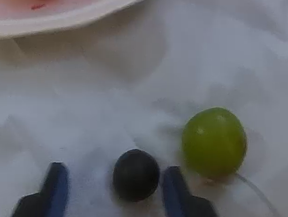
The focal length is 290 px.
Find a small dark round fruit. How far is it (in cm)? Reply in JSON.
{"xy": [136, 181], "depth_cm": 12.3}
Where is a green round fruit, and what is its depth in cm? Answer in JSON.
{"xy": [213, 144], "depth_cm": 12.1}
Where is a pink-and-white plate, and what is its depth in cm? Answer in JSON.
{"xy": [66, 23], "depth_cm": 12.6}
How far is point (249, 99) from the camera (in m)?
0.144
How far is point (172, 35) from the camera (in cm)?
15.0
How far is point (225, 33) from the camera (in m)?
0.153
